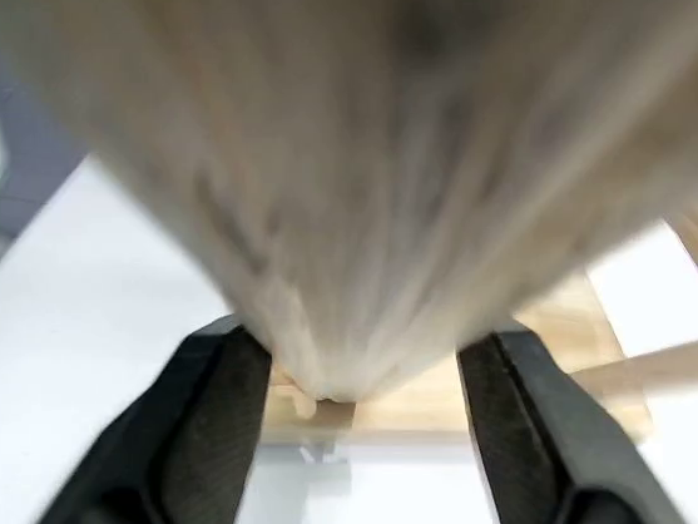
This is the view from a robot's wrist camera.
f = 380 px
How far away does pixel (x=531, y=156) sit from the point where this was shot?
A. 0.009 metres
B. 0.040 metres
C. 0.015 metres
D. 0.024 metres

B

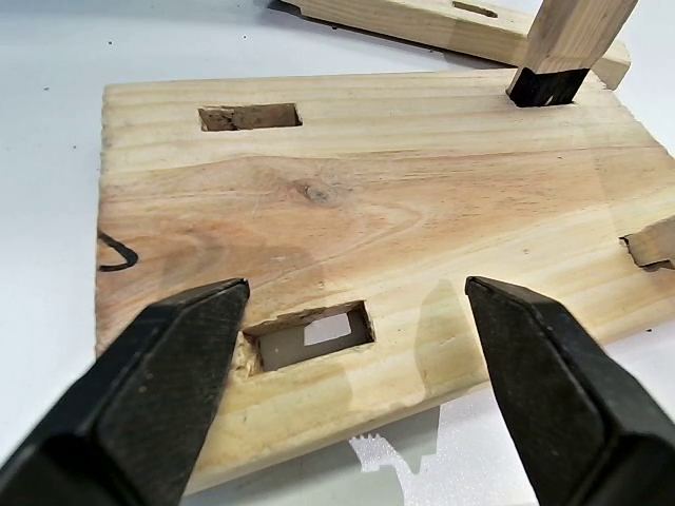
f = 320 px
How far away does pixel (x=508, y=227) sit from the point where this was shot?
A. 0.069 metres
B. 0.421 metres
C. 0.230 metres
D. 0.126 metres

D

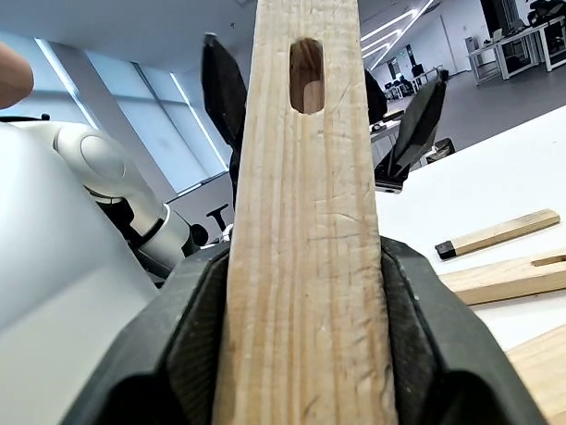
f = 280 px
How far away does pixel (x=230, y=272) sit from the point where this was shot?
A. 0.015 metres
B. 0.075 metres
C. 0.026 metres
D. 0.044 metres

B

